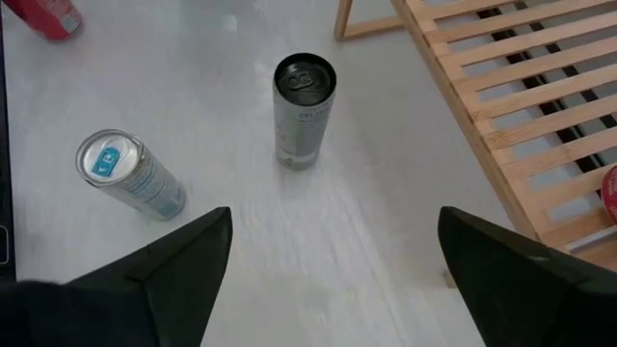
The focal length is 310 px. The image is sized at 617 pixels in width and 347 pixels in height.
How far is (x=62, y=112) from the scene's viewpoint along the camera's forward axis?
0.41 m

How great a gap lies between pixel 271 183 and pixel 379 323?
0.21m

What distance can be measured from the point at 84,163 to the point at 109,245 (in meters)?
0.15

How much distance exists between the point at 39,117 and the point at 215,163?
0.24 meters

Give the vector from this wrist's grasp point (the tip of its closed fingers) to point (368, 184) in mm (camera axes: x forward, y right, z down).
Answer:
(301, 70, -5)

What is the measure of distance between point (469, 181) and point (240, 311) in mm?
337

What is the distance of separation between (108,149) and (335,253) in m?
0.26

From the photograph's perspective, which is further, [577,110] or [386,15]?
[386,15]

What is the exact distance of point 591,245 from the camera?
8.95 inches

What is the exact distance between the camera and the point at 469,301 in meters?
0.09

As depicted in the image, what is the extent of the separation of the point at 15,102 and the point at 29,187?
128mm

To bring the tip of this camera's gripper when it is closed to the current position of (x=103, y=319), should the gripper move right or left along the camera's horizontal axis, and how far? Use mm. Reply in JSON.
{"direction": "left", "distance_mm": 42}

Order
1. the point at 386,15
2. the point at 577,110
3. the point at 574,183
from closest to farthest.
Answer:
the point at 574,183 < the point at 577,110 < the point at 386,15

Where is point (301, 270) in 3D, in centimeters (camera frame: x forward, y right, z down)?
(36.8, -0.7, 11.4)

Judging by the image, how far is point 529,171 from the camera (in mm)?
243

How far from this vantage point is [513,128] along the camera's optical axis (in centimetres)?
25.5

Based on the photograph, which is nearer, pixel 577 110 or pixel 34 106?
pixel 577 110

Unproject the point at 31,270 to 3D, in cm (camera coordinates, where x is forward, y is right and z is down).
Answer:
(34.8, -31.1, 10.8)

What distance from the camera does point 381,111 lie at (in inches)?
17.66

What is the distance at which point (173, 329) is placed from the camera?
0.07 metres

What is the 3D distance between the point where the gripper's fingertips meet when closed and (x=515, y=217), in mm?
203

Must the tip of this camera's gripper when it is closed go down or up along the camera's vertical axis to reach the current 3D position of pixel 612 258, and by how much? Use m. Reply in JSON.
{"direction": "down", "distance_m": 0.043}

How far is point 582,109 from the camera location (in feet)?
0.87

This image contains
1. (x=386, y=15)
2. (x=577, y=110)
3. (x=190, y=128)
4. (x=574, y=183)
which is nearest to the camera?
(x=574, y=183)

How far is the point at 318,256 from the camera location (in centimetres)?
37.5

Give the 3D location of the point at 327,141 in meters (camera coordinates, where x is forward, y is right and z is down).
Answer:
(0.427, 0.027, -0.045)
